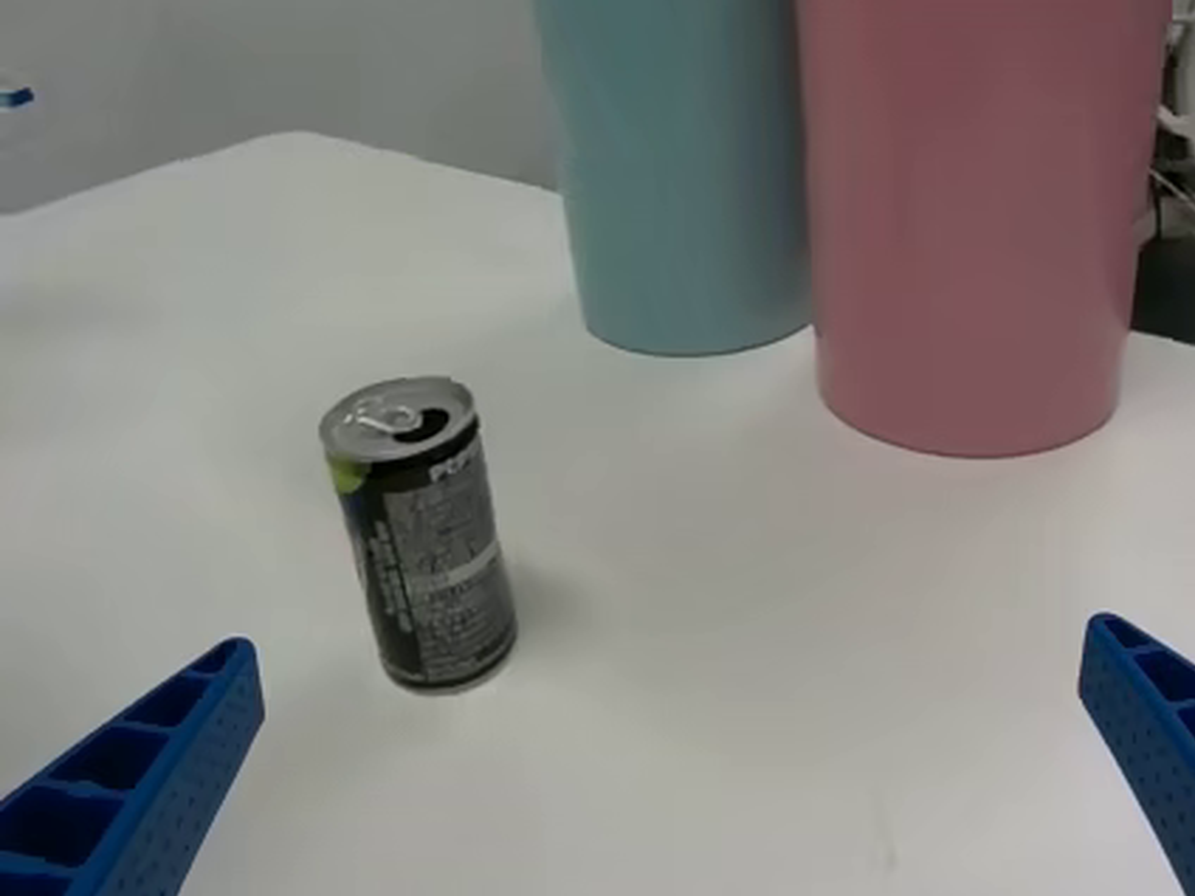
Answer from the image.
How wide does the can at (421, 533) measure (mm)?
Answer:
49 millimeters
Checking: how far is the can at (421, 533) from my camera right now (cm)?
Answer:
36.7 centimeters
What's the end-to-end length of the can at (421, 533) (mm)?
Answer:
115 millimeters
